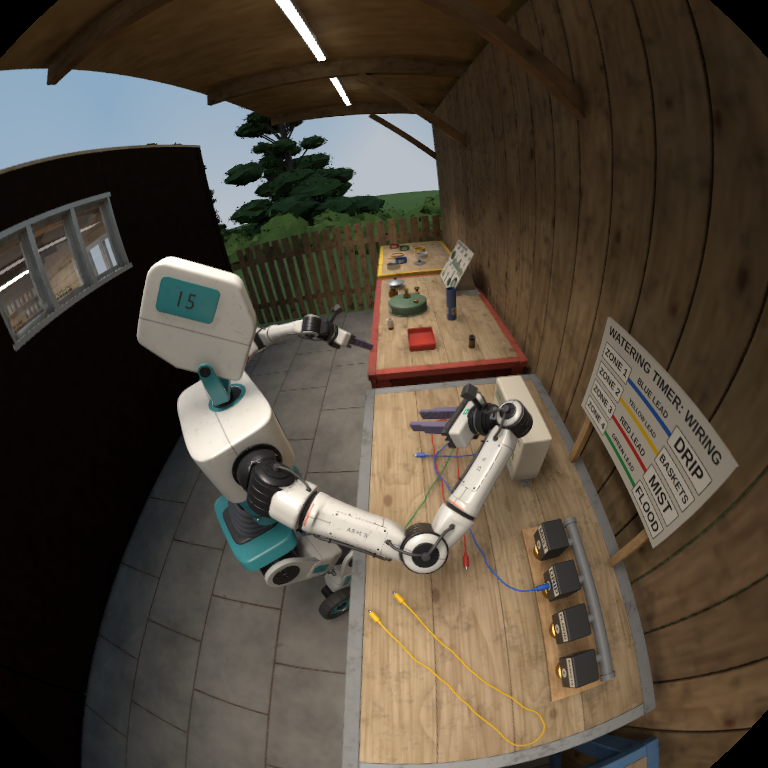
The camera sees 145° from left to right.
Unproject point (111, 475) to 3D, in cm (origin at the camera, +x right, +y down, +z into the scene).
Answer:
(-190.8, 64.1, 144.7)

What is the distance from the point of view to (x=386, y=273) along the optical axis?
89.43 inches

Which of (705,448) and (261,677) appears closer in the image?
(705,448)

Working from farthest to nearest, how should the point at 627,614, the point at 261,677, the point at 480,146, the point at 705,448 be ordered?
the point at 480,146 > the point at 261,677 > the point at 627,614 > the point at 705,448

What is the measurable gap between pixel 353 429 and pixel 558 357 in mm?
1516

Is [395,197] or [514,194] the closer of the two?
[514,194]

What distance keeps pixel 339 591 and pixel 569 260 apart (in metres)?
1.53

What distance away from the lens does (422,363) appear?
125.1 centimetres

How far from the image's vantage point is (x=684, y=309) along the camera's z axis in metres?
0.35

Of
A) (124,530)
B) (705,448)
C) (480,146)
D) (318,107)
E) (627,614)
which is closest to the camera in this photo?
(705,448)

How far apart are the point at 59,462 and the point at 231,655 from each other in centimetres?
149.2

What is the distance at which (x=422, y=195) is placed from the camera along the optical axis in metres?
22.23

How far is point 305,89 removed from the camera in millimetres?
1572

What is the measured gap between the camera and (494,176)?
119.8 cm

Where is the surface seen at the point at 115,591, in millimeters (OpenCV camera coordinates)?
(-1812, 1400, 1113)

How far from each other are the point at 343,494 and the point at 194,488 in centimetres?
115.4

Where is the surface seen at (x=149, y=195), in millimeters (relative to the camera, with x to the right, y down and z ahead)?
(-2098, -1686, 1760)

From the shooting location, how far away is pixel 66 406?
1.14 meters

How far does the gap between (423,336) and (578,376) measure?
0.76 m

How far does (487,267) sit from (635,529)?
62.00 inches

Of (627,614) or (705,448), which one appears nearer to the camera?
(705,448)

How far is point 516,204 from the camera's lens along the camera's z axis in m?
1.05

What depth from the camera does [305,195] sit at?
7.77 meters
